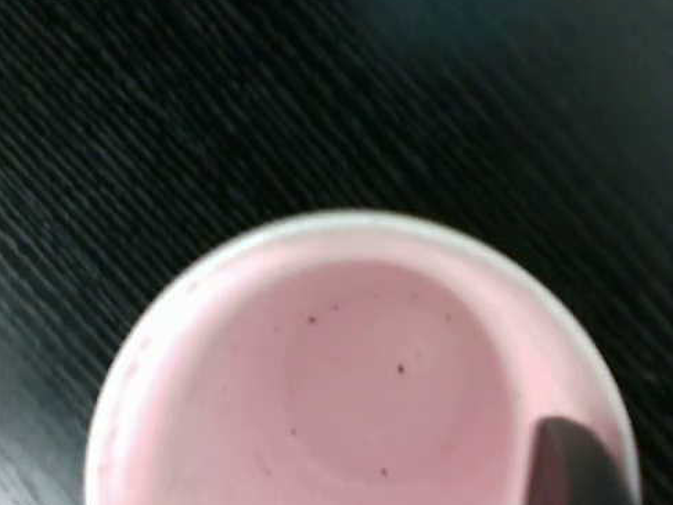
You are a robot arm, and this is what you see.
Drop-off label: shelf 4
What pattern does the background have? fine parallel diagonal lines
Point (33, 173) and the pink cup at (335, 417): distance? Approximately 4.2 inches.
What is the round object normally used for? It is normally used for holding drinks.
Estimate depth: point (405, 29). 8.5 inches.
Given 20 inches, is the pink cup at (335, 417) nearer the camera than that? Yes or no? Yes.
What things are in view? pink cup, black surface, dark object at the edge
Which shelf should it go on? It should go on shelf 4.
